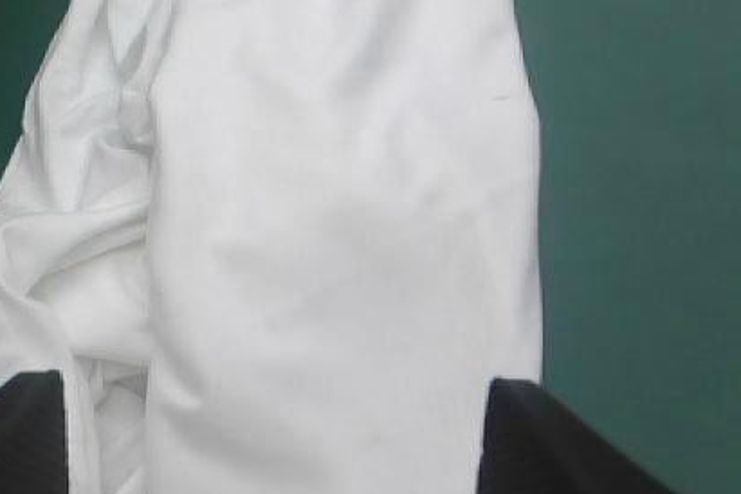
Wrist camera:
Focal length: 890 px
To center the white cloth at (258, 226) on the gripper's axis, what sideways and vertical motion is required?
It's 0.1 in left and 2.0 in down in the gripper's frame.
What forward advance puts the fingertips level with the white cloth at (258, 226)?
Something like 7.8 in.
